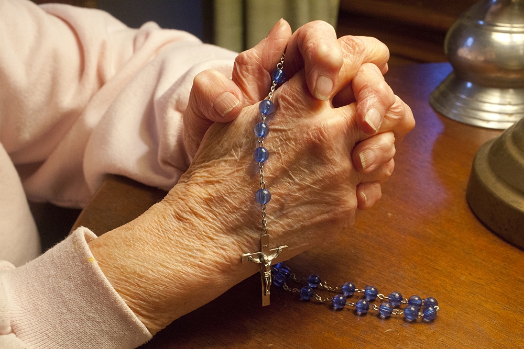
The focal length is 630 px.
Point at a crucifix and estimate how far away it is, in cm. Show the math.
Pixel: (264, 263)
Edge pixels: (264, 233), (264, 305)
Span in the image = 305 - 233 = 72 px
True span: about 4.0 cm
Depth = focal length * true span / span in the image = 630 * 4.0 / 72 = 35.0 cm
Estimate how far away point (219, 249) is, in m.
0.348
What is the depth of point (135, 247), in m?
0.345
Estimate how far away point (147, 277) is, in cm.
33.6
